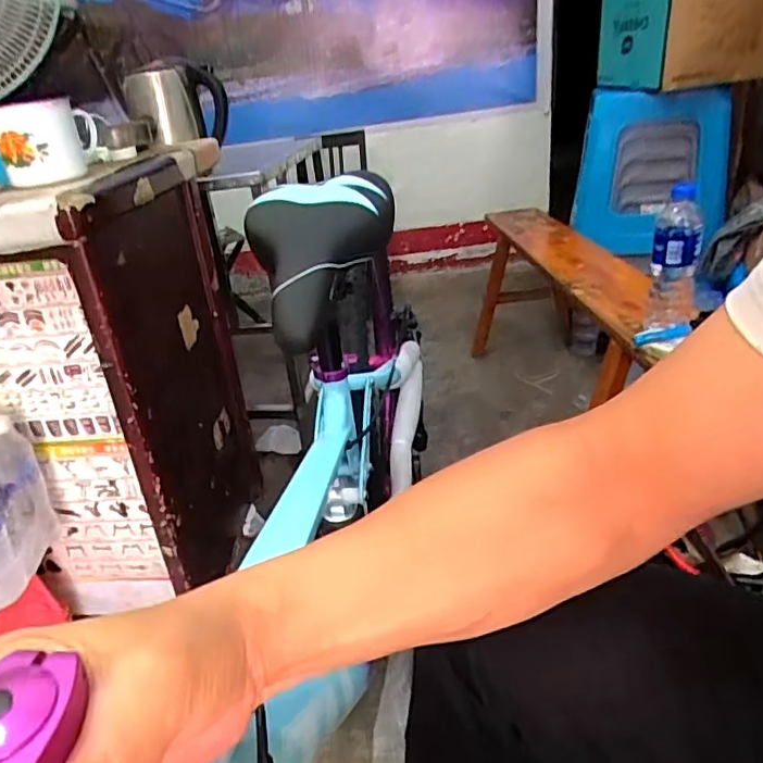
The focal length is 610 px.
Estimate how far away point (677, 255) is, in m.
0.899
